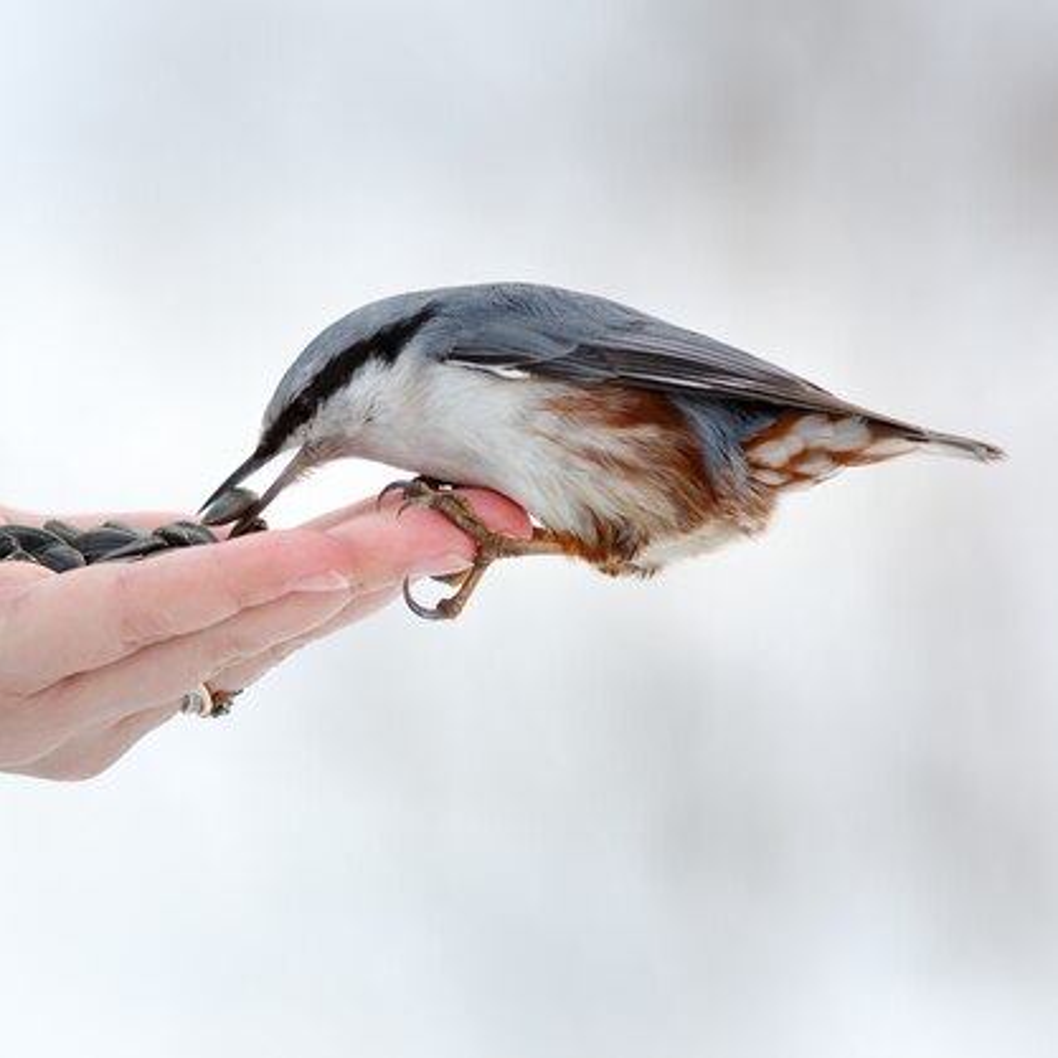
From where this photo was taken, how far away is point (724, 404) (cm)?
43.1 centimeters.
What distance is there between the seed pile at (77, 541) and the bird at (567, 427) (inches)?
3.6 inches.
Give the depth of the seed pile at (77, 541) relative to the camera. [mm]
429 millimeters.
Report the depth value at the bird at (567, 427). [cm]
42.0 centimeters.
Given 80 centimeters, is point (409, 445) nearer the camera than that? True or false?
True.
